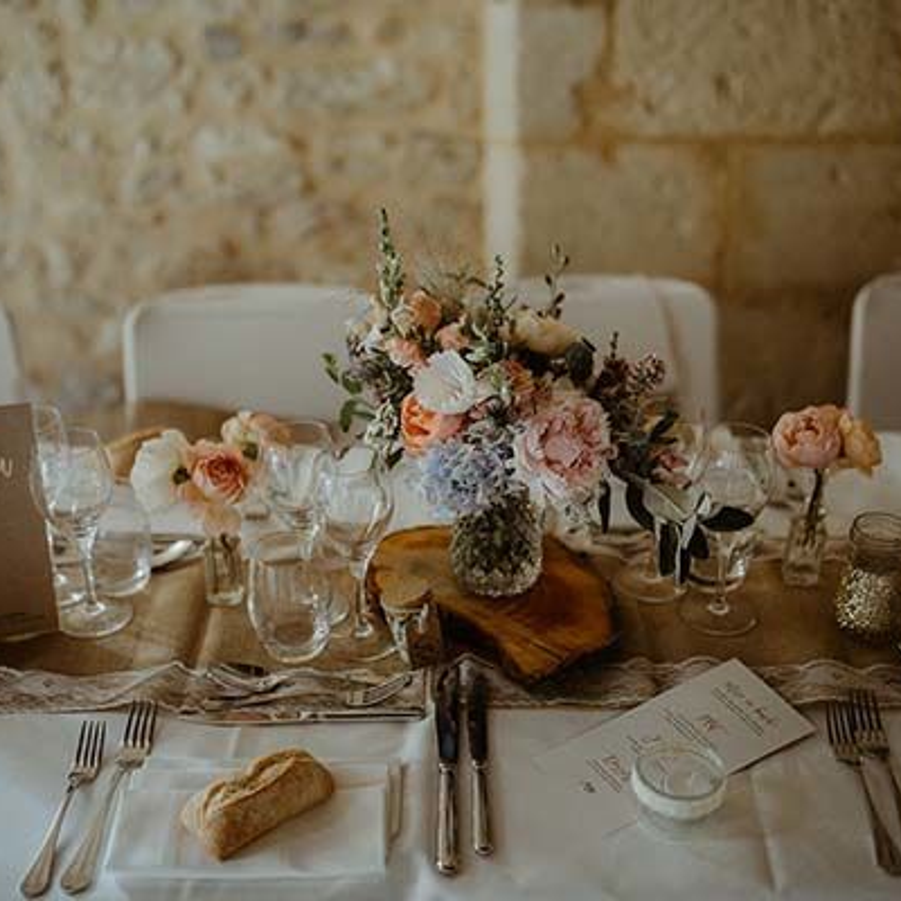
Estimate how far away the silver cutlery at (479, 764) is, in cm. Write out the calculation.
Endpoints: (475, 669), (481, 856)
True size ≈ 17.9 cm
Size in pixels = √((481 - 475)² + (856 - 669)²) = 187 px
Focal length ≈ 1140 px
Depth = focal length · true size / size in pixels = 1140 · 17.9 / 187 = 109.1 cm
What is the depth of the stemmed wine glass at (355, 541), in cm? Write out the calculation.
Endpoints: (355, 444), (355, 646)
True size ≈ 22.5 cm
Size in pixels = 646 - 444 = 202 px
Depth = focal length · true size / size in pixels = 1140 · 22.5 / 202 = 127.0 cm
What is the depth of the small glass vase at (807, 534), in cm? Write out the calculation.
Endpoints: (818, 469), (798, 586)
True size ≈ 14.7 cm
Size in pixels = √((818 - 798)² + (586 - 469)²) = 119 px
Depth = focal length · true size / size in pixels = 1140 · 14.7 / 119 = 140.8 cm
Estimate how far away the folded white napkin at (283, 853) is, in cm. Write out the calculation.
Endpoints: (112, 820), (389, 820)
True size ≈ 24.1 cm
Size in pixels = 389 - 112 = 277 px
Depth = focal length · true size / size in pixels = 1140 · 24.1 / 277 = 99.2 cm
